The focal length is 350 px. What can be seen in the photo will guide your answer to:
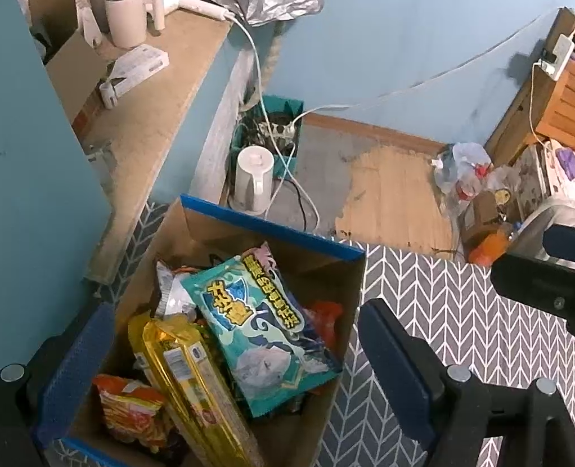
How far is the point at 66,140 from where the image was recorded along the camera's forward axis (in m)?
0.285

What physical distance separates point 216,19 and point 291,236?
63.0 centimetres

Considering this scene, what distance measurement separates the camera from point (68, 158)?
29.8 cm

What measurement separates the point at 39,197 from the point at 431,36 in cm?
130.8

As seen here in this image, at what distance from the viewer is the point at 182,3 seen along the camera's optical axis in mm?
690

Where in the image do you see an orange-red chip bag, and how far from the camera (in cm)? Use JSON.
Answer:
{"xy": [130, 411], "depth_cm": 27.2}

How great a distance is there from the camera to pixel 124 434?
0.975 ft

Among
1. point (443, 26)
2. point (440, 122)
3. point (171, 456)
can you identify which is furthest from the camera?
point (440, 122)

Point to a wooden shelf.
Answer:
[574, 93]

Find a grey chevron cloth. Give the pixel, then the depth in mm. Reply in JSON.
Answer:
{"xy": [450, 323], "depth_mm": 453}

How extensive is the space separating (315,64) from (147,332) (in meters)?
1.247

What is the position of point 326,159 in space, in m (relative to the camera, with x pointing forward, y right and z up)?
(1.454, 0.172, 0.314)

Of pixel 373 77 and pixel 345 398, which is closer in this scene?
pixel 345 398

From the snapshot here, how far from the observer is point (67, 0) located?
350mm

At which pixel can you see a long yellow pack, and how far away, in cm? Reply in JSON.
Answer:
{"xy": [203, 396], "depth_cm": 28.9}

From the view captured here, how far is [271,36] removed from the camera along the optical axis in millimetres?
1068

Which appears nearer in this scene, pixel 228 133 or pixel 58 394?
pixel 58 394

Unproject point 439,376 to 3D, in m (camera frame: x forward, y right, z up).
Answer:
(0.079, 0.041, -0.037)

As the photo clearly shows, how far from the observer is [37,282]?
0.287 metres

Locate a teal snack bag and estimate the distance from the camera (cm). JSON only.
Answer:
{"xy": [265, 329], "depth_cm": 31.3}

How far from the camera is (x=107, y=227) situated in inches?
16.23

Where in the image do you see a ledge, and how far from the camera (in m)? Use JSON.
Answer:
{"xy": [152, 98], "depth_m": 0.538}

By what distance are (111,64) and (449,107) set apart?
1.336 m
